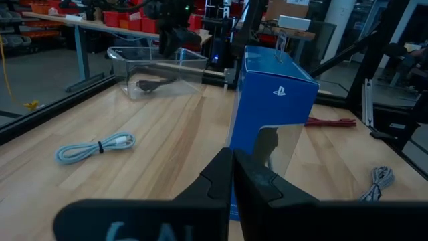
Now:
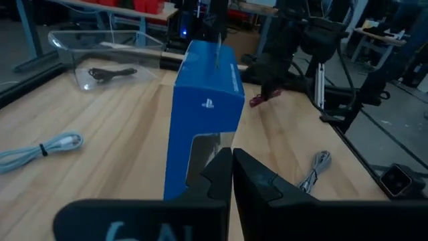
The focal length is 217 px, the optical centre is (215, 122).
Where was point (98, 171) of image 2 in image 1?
[149, 170]
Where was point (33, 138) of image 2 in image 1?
[90, 137]
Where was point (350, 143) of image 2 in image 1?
[411, 161]
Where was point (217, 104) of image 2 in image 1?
[289, 92]
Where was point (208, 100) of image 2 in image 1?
[281, 87]
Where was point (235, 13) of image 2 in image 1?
[265, 39]
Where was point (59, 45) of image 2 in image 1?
[116, 57]
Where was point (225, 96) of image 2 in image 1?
[298, 84]
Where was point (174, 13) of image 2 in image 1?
[208, 40]
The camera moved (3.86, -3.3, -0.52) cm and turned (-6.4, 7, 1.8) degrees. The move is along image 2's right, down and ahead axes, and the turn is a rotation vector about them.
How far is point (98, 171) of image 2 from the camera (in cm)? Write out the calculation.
In image 1: (149, 170)
Lens distortion: small
Corrected for the turn = (149, 170) rotated by (6.4, -7, -1.8) degrees = (122, 149)
Shift in x = 122 - 98 = 24 px
Pixels from centre = 122 - 215 = -93 px
Depth = (focal length × move right - pixels from centre × move ahead) / shift = (217 × 3.86 - (-93) × (-0.52)) / 24 = (837.62 - 48.36) / 24 = 789.26 / 24 = 32.9 cm
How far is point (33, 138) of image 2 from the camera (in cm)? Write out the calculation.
In image 1: (90, 137)
Lens distortion: small
Corrected for the turn = (90, 137) rotated by (6.4, -7, -1.8) degrees = (52, 118)
Shift in y = 118 - 138 = -20 px
Pixels from centre = 118 - 122 = -4 px
Depth = (focal length × move down - pixels from centre × move ahead) / shift = (217 × (-3.3) - (-4) × (-0.52)) / (-20) = (-716.1 - 2.08) / (-20) = -718.18 / (-20) = 35.9 cm
